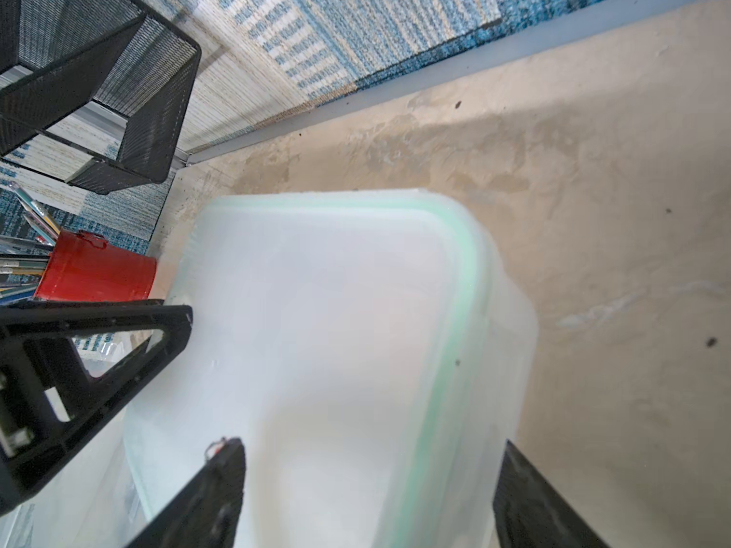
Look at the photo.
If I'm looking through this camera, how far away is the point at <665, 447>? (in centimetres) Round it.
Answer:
10 cm
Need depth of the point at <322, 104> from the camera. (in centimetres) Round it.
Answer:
33 cm
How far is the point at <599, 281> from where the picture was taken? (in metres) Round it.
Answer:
0.12 m
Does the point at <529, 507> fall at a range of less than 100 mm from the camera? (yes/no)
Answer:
yes
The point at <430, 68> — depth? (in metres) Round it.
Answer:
0.24 m
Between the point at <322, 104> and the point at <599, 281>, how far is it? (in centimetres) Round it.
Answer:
30 cm
